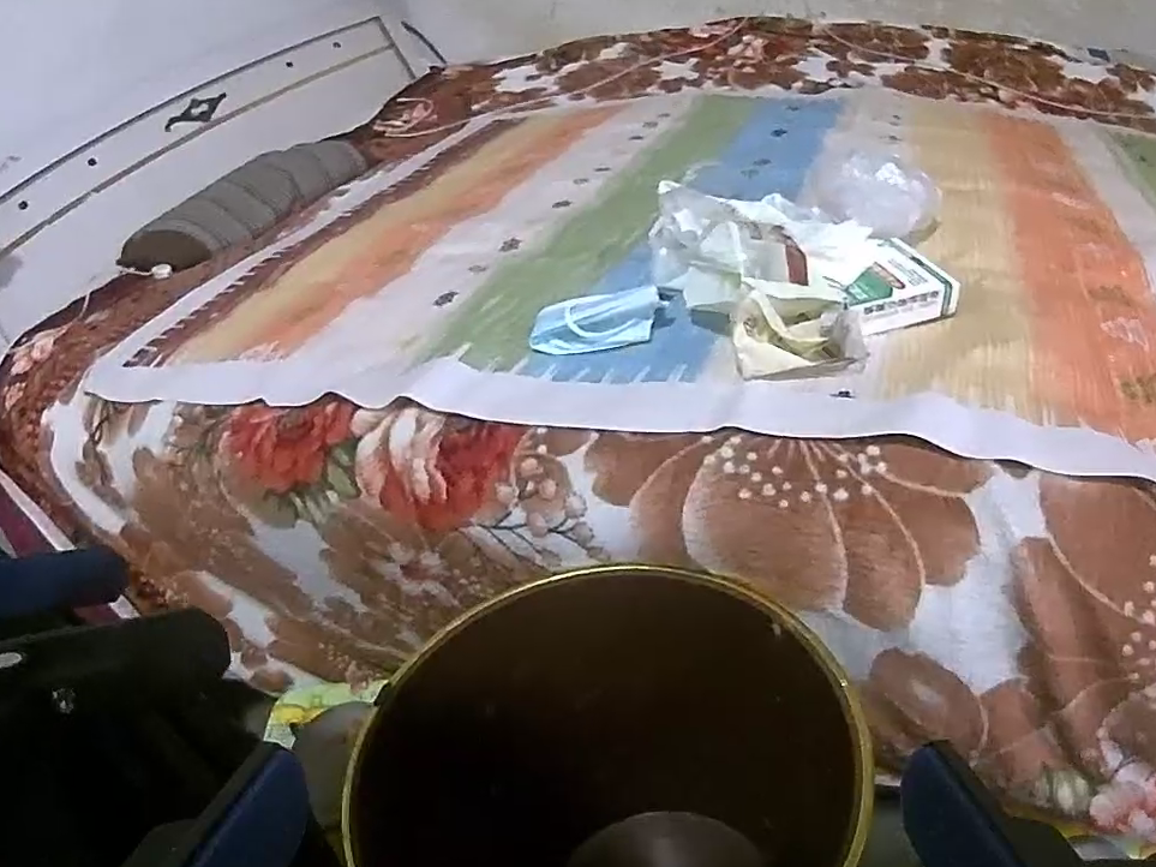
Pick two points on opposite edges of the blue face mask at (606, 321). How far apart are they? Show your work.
Actual span ≈ 8.6 cm
Opposite edges: (528, 338), (656, 311)
Span in pixels = √((656 - 528)² + (338 - 311)²) = 131 px
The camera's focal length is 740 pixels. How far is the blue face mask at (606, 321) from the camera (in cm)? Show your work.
Distance from the camera = focal length · actual span / span in pixels = 740 · 8.6 / 131 = 48.6 cm
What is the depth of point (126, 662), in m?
0.117
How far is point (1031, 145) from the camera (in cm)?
69.6
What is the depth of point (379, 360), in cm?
49.0
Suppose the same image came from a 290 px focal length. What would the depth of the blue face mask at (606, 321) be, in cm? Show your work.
Distance from the camera = focal length · actual span / span in pixels = 290 · 8.6 / 131 = 19.0 cm
